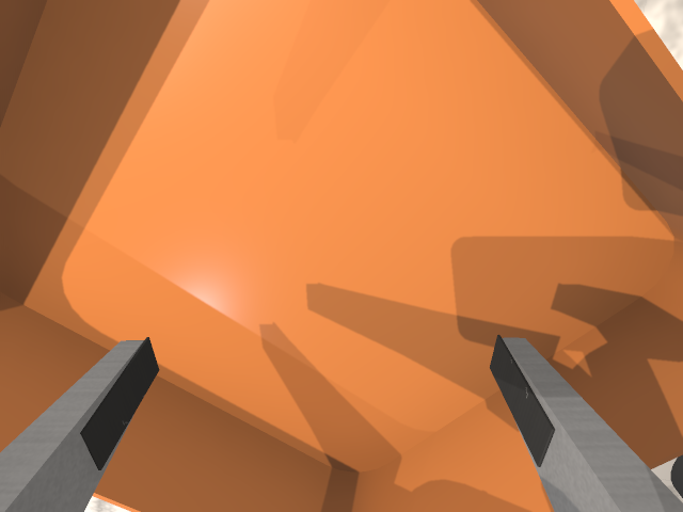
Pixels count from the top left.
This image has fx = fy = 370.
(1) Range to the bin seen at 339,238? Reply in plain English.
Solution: Maybe 0.153 metres.
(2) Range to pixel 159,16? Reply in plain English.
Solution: Maybe 0.117 metres.
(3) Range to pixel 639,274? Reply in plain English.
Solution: Maybe 0.157 metres.
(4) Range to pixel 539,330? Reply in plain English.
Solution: Maybe 0.173 metres.
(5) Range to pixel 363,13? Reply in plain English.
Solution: Maybe 0.115 metres.
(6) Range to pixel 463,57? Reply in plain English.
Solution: Maybe 0.120 metres.
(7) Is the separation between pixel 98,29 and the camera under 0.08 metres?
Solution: Nope
